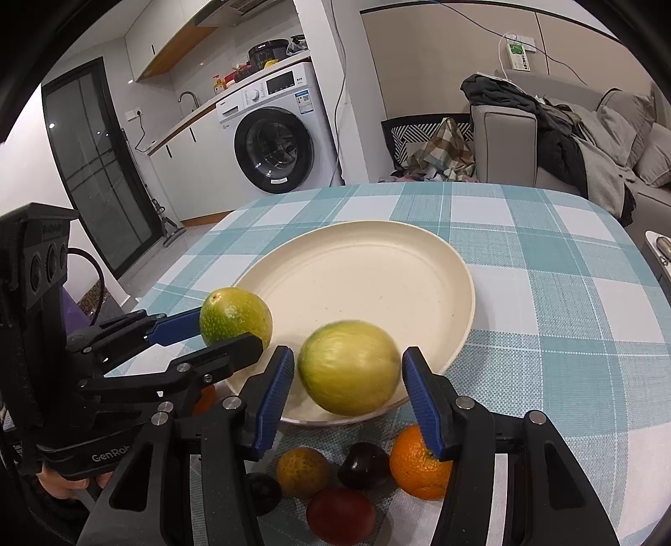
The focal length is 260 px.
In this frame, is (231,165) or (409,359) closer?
(409,359)

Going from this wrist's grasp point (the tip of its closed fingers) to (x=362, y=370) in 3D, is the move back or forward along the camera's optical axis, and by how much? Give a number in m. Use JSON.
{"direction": "back", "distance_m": 0.033}

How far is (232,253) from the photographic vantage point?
0.338m

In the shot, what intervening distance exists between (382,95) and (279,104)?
711 millimetres

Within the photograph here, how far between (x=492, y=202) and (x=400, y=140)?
1.352 metres

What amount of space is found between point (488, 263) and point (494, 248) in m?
0.027

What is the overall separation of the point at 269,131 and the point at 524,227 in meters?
1.363

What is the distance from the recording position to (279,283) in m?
0.247

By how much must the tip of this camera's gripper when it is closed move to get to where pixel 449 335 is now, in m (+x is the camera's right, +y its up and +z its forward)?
(0.065, 0.007, 0.026)

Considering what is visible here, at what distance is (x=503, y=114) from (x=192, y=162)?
188.6cm

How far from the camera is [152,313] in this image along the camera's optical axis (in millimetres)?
293

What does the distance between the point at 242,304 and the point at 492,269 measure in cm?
20.1

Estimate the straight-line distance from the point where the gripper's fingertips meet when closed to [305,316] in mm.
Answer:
89

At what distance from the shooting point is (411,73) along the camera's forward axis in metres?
1.091

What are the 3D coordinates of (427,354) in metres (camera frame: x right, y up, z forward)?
(0.052, -0.042, 0.157)

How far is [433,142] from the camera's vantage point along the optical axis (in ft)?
4.115

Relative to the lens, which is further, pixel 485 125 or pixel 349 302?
pixel 485 125

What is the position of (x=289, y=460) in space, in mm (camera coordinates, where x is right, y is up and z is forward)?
(-29, -84, 105)

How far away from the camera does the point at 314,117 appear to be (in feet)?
3.178

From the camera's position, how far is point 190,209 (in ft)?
6.088

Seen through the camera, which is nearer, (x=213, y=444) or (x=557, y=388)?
(x=213, y=444)

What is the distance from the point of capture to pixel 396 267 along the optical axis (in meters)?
0.223

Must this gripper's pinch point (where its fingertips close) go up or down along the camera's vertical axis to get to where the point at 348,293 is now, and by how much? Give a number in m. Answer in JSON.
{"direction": "up", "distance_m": 0.033}

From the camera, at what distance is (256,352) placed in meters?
0.128

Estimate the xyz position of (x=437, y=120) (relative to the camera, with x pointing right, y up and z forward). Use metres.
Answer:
(0.527, 0.993, 1.203)

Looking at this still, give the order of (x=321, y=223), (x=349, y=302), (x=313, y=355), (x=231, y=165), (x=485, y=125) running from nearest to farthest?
(x=313, y=355), (x=349, y=302), (x=321, y=223), (x=485, y=125), (x=231, y=165)

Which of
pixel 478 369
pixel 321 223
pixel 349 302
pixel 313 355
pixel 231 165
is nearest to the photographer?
pixel 313 355
